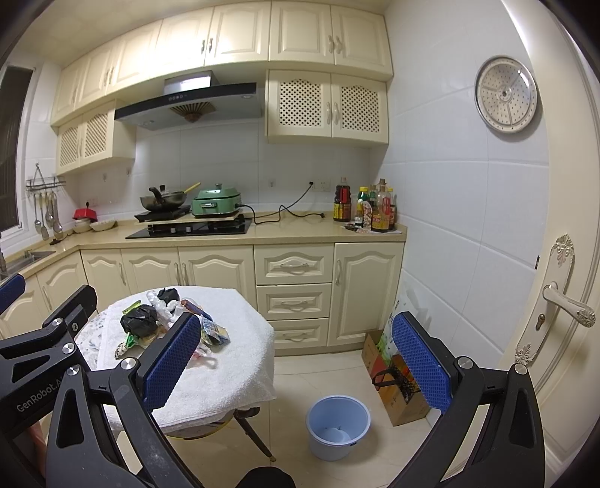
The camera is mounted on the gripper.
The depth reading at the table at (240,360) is 0.43 m.
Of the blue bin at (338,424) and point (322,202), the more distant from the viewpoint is point (322,202).
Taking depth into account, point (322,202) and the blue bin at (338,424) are 1.36 m apart.
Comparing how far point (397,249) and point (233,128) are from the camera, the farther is point (233,128).
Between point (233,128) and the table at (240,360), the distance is 1.46 m.
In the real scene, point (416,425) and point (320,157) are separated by 1.72 m, point to point.
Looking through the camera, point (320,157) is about 1.52 m away.
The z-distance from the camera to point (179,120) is 1.22 m.
